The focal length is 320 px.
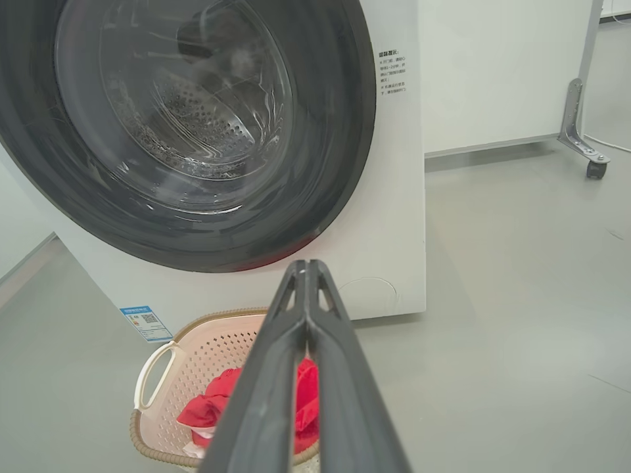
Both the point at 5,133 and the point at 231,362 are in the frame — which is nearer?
the point at 5,133

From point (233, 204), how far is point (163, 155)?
128 mm

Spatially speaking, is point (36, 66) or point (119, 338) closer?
point (36, 66)

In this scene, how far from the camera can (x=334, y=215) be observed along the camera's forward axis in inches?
19.07

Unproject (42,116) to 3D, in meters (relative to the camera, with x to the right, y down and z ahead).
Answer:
(-0.362, -0.159, 0.435)

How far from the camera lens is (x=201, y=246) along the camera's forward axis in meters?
0.51

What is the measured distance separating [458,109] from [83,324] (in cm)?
127.3

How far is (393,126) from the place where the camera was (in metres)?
0.44

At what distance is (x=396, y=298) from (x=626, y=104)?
1463 millimetres

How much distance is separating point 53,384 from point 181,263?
535mm

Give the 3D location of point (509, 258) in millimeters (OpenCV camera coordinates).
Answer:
(447, 50, 736)

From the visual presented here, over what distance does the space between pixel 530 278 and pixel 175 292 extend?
0.72 metres

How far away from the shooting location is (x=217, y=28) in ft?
1.33

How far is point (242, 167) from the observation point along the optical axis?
50.0 centimetres

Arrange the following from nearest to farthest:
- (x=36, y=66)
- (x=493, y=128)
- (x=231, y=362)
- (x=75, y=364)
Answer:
1. (x=36, y=66)
2. (x=231, y=362)
3. (x=75, y=364)
4. (x=493, y=128)

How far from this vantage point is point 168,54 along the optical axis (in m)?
0.43

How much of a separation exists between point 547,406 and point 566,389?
0.149 feet

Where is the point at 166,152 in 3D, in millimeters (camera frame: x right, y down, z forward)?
(-225, -127, 501)

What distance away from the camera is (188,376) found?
0.54 metres

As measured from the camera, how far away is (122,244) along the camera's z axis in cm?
51.5

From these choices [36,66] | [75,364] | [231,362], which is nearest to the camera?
[36,66]

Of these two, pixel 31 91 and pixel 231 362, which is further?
pixel 231 362

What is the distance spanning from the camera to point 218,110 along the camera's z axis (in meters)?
0.47
